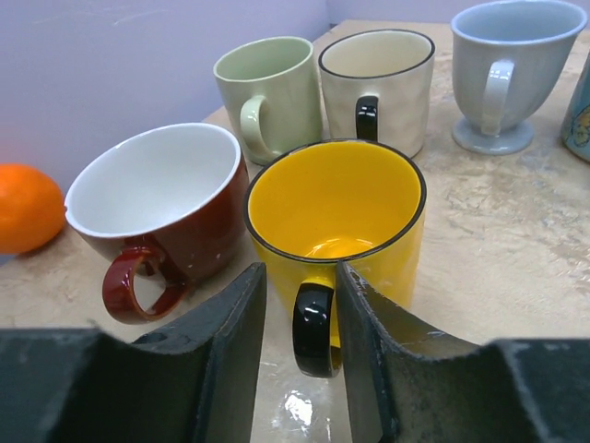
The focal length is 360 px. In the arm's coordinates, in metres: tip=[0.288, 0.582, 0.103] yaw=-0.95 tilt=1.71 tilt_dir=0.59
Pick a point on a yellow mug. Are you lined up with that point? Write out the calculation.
Yellow mug: at (331, 212)
Where the gripper would land if lowered straight down: (299, 273)
Error right in the picture: about 0.013 m
Error up in the picture: about 0.077 m
Picture right, in the arm's axes = (cos(yaw), sin(yaw)) = (cos(-0.95), sin(-0.95)) = (0.582, -0.813)
Picture up, in the arm's axes = (-sin(yaw), cos(yaw)) = (0.813, 0.582)
Move = error right * picture right + error up * picture up = 0.013 * (0.582, -0.813) + 0.077 * (0.813, 0.582) = (0.070, 0.034) m
New position = tip + move = (0.288, 0.582) + (0.070, 0.034) = (0.358, 0.616) m
Distance to move = sqrt(0.070^2 + 0.034^2) = 0.078 m
Lined up (within 0.02 m)? 0.078 >= 0.02, so no
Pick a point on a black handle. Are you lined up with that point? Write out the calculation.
Black handle: at (312, 329)
Where the gripper would land if lowered straight down: (299, 273)
Error right in the picture: about 0.003 m
Error up in the picture: about -0.023 m
Picture right, in the arm's axes = (cos(yaw), sin(yaw)) = (cos(-0.95), sin(-0.95)) = (0.582, -0.813)
Picture up, in the arm's axes = (-sin(yaw), cos(yaw)) = (0.813, 0.582)
Move = error right * picture right + error up * picture up = 0.003 * (0.582, -0.813) + (-0.023) * (0.813, 0.582) = (-0.017, -0.016) m
New position = tip + move = (0.288, 0.582) + (-0.017, -0.016) = (0.271, 0.566) m
Distance to move = sqrt((-0.017)^2 + (-0.016)^2) = 0.023 m
Lined up (within 0.02 m)? 0.023 >= 0.02, so no
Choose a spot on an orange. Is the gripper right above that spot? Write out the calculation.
Orange: at (28, 209)
Where the gripper would land if lowered straight down: (299, 273)
Error right in the picture: about -0.228 m
Error up in the picture: about 0.124 m
Picture right, in the arm's axes = (cos(yaw), sin(yaw)) = (cos(-0.95), sin(-0.95)) = (0.582, -0.813)
Picture up, in the arm's axes = (-sin(yaw), cos(yaw)) = (0.813, 0.582)
Move = error right * picture right + error up * picture up = -0.228 * (0.582, -0.813) + 0.124 * (0.813, 0.582) = (-0.032, 0.258) m
New position = tip + move = (0.288, 0.582) + (-0.032, 0.258) = (0.256, 0.840) m
Distance to move = sqrt((-0.032)^2 + 0.258^2) = 0.260 m
Lined up (within 0.02 m)? 0.260 >= 0.02, so no
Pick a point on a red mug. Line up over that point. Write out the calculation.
Red mug: at (156, 203)
Where the gripper would land if lowered straight down: (299, 273)
Error right in the picture: about -0.115 m
Error up in the picture: about 0.111 m
Picture right, in the arm's axes = (cos(yaw), sin(yaw)) = (cos(-0.95), sin(-0.95)) = (0.582, -0.813)
Picture up, in the arm's axes = (-sin(yaw), cos(yaw)) = (0.813, 0.582)
Move = error right * picture right + error up * picture up = -0.115 * (0.582, -0.813) + 0.111 * (0.813, 0.582) = (0.023, 0.158) m
New position = tip + move = (0.288, 0.582) + (0.023, 0.158) = (0.311, 0.740) m
Distance to move = sqrt(0.023^2 + 0.158^2) = 0.160 m
Lined up to begin with (within 0.02 m)? 0.160 >= 0.02, so no
